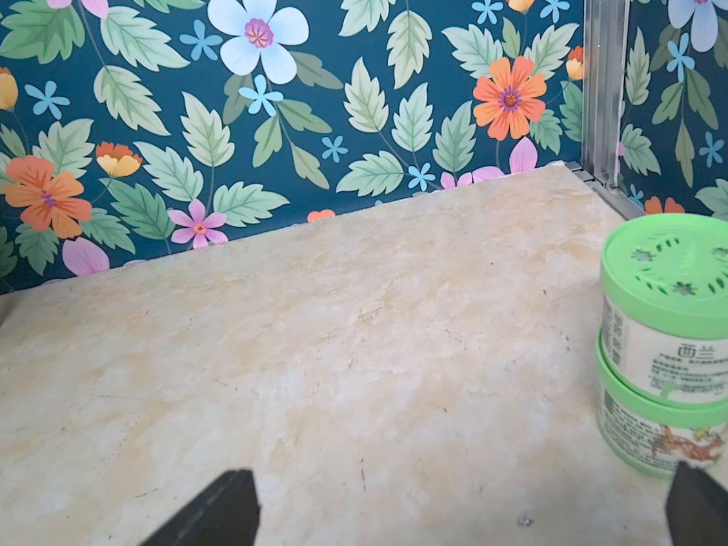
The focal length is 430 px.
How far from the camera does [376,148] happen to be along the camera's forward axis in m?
0.488

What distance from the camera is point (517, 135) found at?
1.558ft

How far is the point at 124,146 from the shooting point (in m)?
0.499

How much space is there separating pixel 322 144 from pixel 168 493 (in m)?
0.330

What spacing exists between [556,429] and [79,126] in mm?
512

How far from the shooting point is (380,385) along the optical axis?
0.293 m

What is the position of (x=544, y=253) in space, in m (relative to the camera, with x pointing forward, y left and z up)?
(0.358, -0.160, 0.016)

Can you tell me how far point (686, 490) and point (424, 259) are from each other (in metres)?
0.316

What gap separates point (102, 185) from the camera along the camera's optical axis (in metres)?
0.521

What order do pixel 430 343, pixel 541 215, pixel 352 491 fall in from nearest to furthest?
pixel 352 491 < pixel 430 343 < pixel 541 215

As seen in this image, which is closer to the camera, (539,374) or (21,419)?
(539,374)

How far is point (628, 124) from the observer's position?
0.398m

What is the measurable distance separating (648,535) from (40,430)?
38.0 centimetres

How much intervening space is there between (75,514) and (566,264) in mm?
355

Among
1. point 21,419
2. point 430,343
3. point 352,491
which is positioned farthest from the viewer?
point 21,419

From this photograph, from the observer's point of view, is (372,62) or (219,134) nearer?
(372,62)

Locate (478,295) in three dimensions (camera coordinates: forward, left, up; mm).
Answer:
(336, -94, -16)

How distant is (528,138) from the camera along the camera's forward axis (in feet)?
1.561

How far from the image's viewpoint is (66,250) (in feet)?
1.836

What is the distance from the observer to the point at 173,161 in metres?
0.506

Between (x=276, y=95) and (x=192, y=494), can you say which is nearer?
(x=192, y=494)

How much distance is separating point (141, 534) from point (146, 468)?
0.137 feet

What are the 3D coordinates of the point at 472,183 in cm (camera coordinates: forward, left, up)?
(50.2, -13.4, 10.1)
